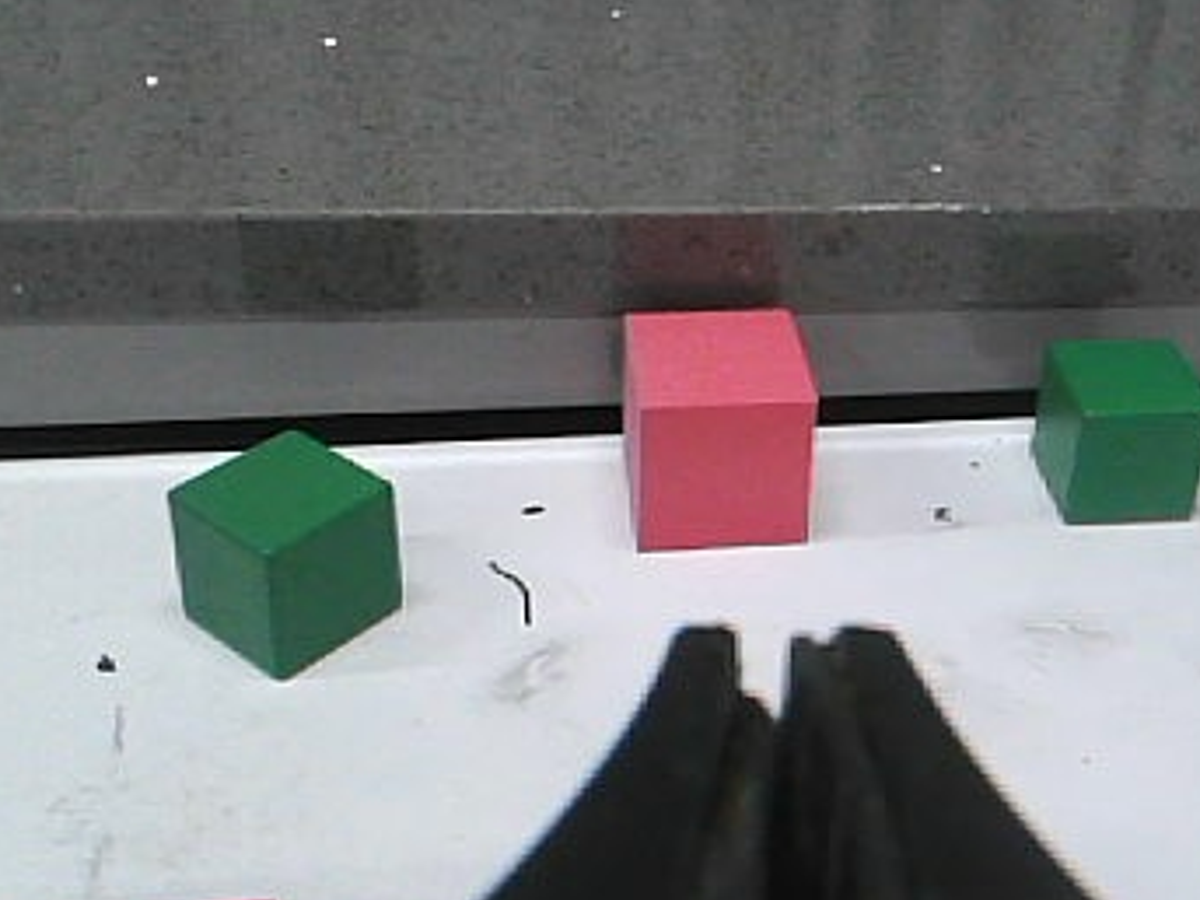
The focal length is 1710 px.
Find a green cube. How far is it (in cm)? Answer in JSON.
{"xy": [285, 534], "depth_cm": 51.3}
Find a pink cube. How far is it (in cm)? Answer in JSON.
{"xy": [718, 386], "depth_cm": 57.6}
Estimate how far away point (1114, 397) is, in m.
0.608
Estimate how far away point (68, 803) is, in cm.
48.4
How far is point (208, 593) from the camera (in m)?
0.534
